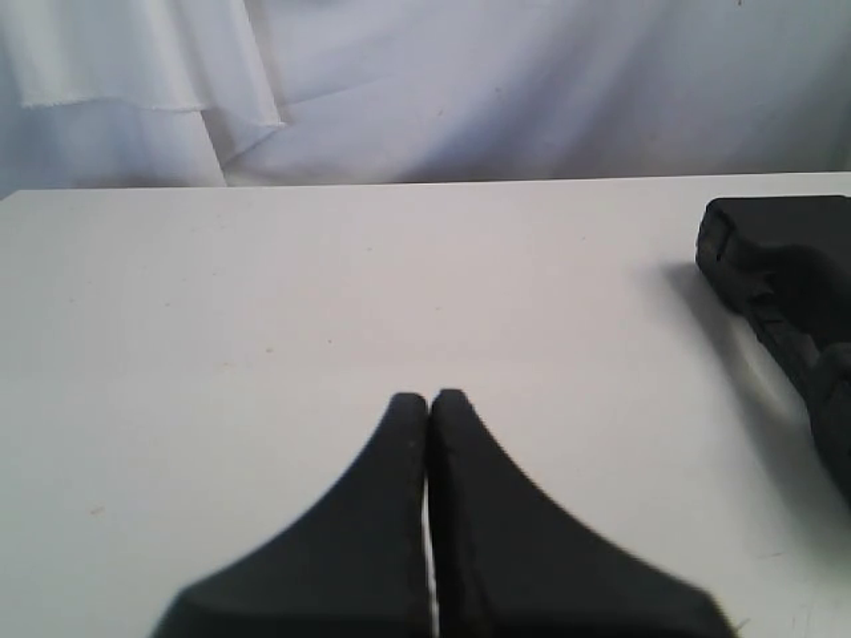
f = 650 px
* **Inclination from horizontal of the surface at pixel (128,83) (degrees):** 88
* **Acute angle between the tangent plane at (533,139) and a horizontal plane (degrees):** 89
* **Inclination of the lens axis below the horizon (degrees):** 34
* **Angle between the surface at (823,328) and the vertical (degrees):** 3
